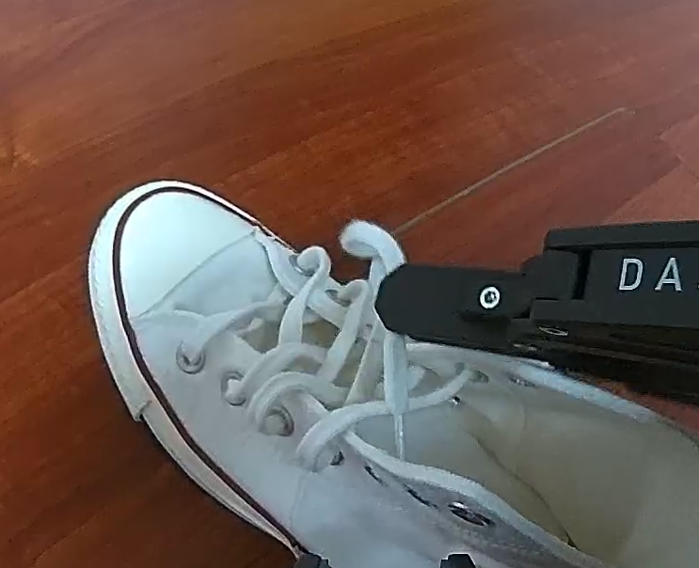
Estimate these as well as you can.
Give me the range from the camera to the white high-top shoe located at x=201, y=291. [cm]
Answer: 24.8
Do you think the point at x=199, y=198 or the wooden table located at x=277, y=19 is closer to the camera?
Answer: point at x=199, y=198
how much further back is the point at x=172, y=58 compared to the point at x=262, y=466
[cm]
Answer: 15.7
